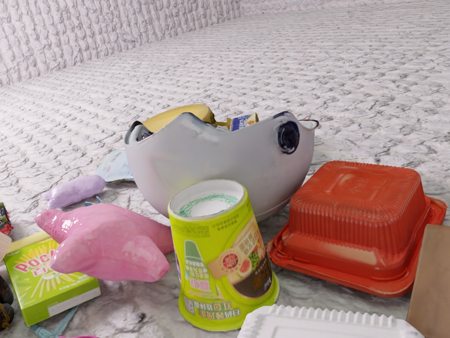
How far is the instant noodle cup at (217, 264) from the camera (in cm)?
44.3
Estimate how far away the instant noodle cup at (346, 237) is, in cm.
49.0
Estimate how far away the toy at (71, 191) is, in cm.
75.4
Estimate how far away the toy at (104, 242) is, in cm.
51.6
